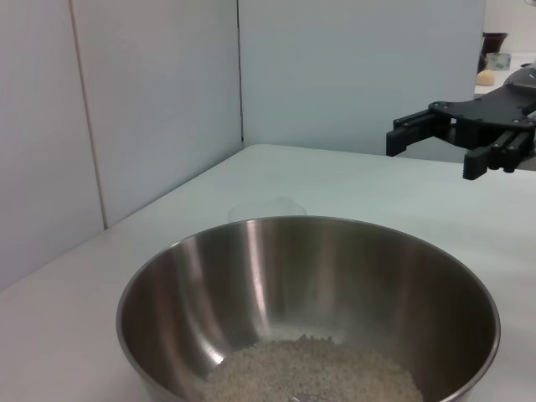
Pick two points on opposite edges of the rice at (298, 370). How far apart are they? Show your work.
Real size ≈ 13.3 cm
Edges: (213, 370), (406, 370)
Apparent size = 406 − 213 = 193 px
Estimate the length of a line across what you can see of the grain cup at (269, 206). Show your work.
Real size ≈ 9.3 cm
Edges: (228, 211), (300, 204)
Apparent size = √((300 − 228)² + (211 − 204)²) = 72 px
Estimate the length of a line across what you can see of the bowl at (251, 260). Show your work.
Real size ≈ 21.0 cm
Edges: (118, 309), (497, 309)
Apparent size = 497 − 118 = 379 px
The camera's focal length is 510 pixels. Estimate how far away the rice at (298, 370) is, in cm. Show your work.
Depth = focal length × real size ÷ apparent size = 510 × 13.3 ÷ 193 = 35.1 cm
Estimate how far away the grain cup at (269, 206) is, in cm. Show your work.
Depth = focal length × real size ÷ apparent size = 510 × 9.3 ÷ 72 = 65.9 cm
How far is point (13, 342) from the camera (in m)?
0.410
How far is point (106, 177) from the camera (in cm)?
58.9
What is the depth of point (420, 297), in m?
0.352
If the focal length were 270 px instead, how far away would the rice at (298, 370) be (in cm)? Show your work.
Depth = focal length × real size ÷ apparent size = 270 × 13.3 ÷ 193 = 18.6 cm
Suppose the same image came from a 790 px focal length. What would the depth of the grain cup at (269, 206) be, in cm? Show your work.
Depth = focal length × real size ÷ apparent size = 790 × 9.3 ÷ 72 = 102.0 cm
